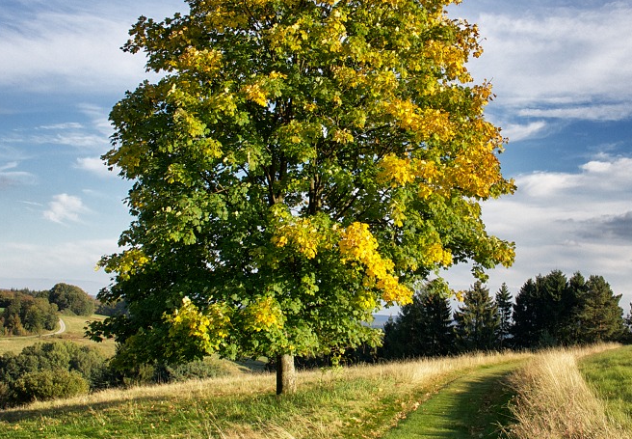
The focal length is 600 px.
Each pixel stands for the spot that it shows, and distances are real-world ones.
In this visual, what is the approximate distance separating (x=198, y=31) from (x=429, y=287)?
861cm

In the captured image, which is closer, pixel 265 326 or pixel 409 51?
pixel 265 326

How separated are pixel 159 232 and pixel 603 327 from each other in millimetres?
70033

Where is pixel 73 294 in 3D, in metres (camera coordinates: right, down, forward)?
(-26.64, 8.35, 71.76)

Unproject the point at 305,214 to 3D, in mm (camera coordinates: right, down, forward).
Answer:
(-219, -127, 15290)

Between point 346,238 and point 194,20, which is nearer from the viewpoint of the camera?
point 346,238

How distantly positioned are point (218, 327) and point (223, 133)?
14.1 ft

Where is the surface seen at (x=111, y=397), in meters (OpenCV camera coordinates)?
(-6.98, 6.14, 22.14)

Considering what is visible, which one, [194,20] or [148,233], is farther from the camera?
[194,20]

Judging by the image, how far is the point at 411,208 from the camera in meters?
14.0

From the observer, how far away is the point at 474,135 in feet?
47.1

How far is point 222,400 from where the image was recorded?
658 inches

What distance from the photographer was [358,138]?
48.8 ft

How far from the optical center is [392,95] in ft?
45.2

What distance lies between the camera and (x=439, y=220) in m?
14.3

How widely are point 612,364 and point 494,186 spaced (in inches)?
430

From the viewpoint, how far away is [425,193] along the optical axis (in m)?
13.5

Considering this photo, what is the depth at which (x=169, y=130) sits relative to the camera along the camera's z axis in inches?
537

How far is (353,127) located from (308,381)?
9.13m

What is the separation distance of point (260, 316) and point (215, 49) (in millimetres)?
6267

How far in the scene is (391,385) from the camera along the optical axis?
752 inches
